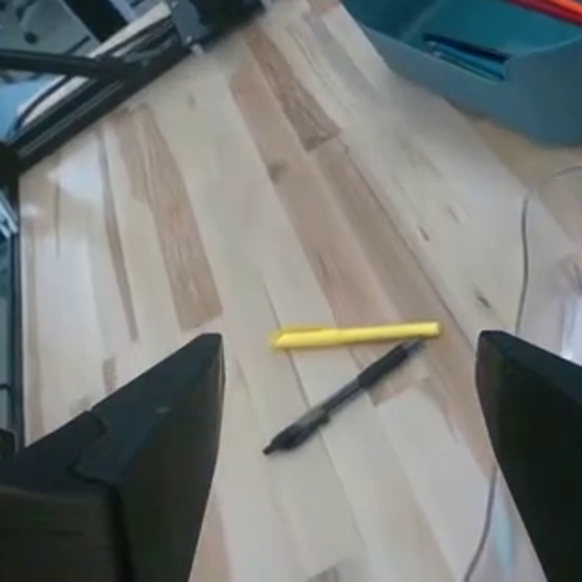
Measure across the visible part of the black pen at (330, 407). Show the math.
True size ≈ 13.8 cm
Edges: (268, 454), (421, 339)
Apparent size = √((421 - 268)² + (454 - 339)²) = 191 px
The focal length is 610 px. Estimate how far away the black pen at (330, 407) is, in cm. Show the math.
Distance from the camera = focal length × true size / apparent size = 610 × 13.8 / 191 = 44.1 cm
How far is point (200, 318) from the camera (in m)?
0.540
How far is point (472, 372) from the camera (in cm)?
40.3
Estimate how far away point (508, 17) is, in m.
0.549
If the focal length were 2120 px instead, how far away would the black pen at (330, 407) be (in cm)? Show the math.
Distance from the camera = focal length × true size / apparent size = 2120 × 13.8 / 191 = 153.2 cm
